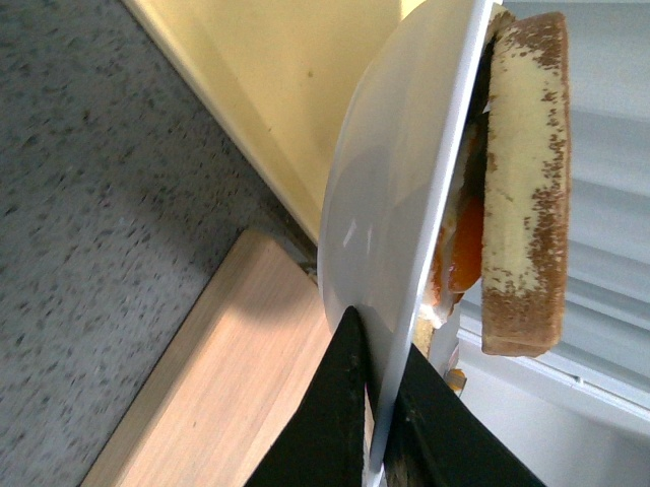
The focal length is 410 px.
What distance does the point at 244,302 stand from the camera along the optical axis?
178mm

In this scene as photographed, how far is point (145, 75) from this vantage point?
0.126 metres

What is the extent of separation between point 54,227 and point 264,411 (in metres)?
0.151

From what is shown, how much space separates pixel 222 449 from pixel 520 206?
180 mm

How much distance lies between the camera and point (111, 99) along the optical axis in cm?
11.9

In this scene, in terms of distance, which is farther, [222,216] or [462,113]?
[222,216]

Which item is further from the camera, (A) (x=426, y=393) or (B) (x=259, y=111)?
(B) (x=259, y=111)

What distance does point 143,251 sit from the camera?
0.145 metres

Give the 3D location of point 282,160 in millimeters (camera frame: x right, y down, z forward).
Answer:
(-19, -40, 185)

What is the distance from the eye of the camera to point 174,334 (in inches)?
6.64

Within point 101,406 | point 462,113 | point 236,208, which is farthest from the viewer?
point 236,208

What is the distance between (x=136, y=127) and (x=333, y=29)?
10.8cm

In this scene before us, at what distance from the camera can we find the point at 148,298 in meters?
0.153

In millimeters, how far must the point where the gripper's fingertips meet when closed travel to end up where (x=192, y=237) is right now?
90

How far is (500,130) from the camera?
0.309 feet

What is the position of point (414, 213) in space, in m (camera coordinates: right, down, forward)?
(0.015, -0.006, 0.069)

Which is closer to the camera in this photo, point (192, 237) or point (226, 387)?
point (192, 237)

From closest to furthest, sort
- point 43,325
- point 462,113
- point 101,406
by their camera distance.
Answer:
1. point 462,113
2. point 43,325
3. point 101,406

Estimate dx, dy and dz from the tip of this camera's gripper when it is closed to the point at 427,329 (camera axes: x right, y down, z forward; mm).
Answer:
(24, 8, 32)

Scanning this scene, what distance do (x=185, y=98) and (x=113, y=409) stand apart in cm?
11.9

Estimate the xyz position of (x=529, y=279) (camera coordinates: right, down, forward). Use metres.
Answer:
(0.047, 0.007, 0.093)

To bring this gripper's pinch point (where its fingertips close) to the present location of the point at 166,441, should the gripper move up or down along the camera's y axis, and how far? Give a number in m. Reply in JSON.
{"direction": "down", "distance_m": 0.059}

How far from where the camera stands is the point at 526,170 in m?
0.091

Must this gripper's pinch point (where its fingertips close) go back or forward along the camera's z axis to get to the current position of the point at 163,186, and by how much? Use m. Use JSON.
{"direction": "forward", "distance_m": 0.042}

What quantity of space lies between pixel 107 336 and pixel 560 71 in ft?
0.517

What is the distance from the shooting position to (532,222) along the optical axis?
0.091 meters

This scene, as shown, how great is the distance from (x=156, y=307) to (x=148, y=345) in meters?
0.016
